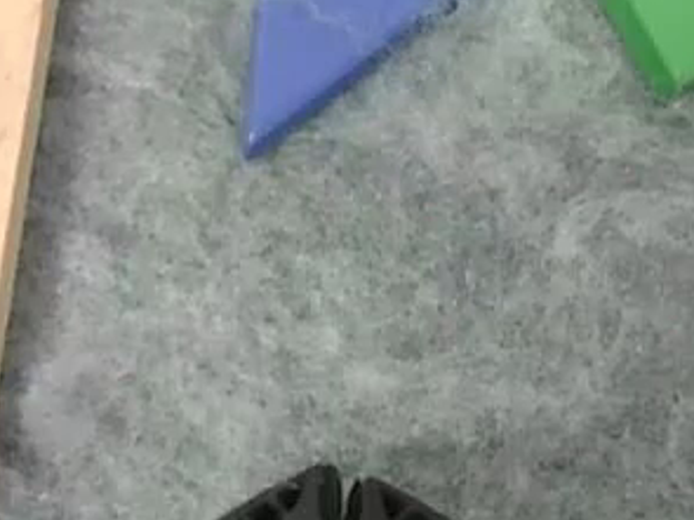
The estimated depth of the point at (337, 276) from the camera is 15 centimeters.
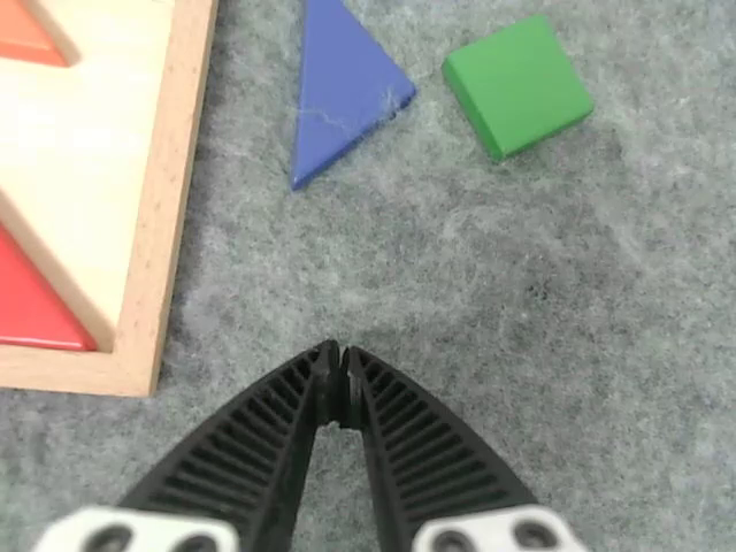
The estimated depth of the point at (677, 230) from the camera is 18 centimeters.
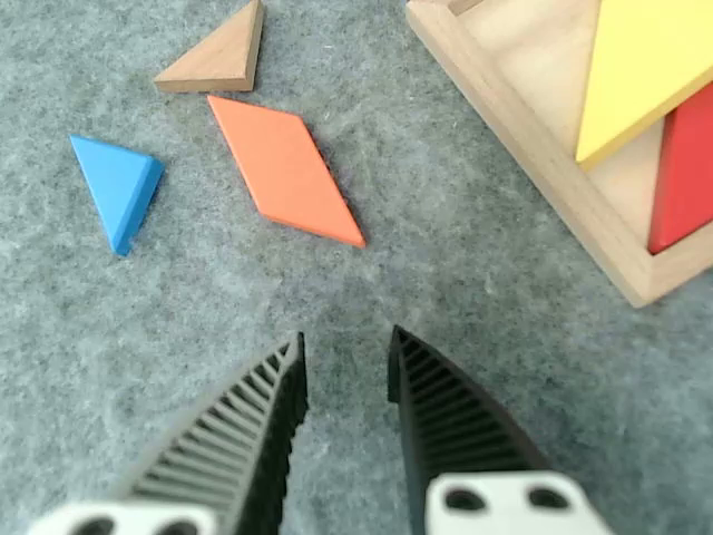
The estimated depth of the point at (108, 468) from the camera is 16 centimeters.
